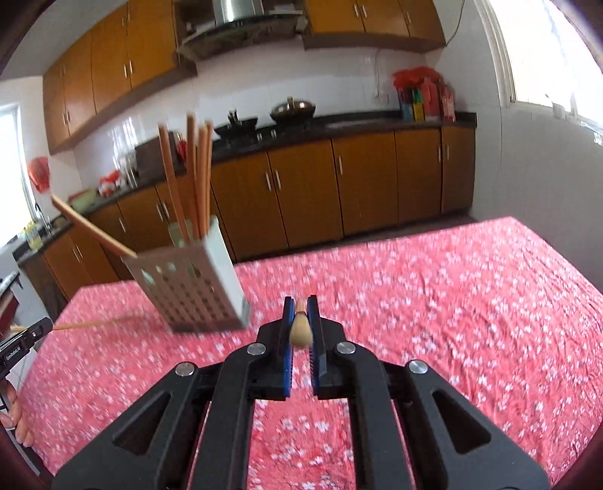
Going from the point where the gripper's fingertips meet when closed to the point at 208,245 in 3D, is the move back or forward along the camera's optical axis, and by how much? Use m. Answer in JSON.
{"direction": "forward", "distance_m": 0.099}

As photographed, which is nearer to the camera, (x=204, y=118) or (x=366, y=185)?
(x=366, y=185)

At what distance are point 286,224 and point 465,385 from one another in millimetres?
1387

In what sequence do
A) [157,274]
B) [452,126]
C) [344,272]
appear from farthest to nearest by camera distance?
[452,126] → [344,272] → [157,274]

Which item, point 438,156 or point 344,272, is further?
point 438,156

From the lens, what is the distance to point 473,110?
3.843 ft

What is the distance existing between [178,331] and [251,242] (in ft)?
4.11

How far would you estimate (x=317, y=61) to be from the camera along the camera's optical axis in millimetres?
1430

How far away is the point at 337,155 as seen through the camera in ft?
4.26

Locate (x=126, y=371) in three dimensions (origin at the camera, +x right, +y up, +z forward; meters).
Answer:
(-0.259, -0.187, 0.234)

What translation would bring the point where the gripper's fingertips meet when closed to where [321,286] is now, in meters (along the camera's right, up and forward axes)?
(0.029, -0.026, 0.218)

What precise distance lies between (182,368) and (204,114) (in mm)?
1991

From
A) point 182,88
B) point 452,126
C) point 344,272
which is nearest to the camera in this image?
point 344,272

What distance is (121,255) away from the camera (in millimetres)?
222

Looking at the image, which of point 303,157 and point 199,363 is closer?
point 199,363

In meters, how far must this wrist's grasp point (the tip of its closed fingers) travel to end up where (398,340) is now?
0.17

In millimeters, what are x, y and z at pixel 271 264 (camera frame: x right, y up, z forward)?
(-54, -35, 421)

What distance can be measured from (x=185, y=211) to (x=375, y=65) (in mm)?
2075

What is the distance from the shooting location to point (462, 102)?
1.24m

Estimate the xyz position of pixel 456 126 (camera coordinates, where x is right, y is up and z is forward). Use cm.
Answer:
(110.4, 84.0, 122.1)

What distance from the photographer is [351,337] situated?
0.26m

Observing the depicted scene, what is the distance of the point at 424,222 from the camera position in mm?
1634

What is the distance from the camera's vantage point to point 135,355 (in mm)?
261

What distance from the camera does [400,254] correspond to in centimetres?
37.9

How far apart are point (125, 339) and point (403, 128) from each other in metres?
1.60

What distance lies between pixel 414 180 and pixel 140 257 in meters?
1.59

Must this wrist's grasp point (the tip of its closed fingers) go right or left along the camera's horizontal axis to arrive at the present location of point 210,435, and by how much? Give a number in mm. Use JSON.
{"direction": "left", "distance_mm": 22}
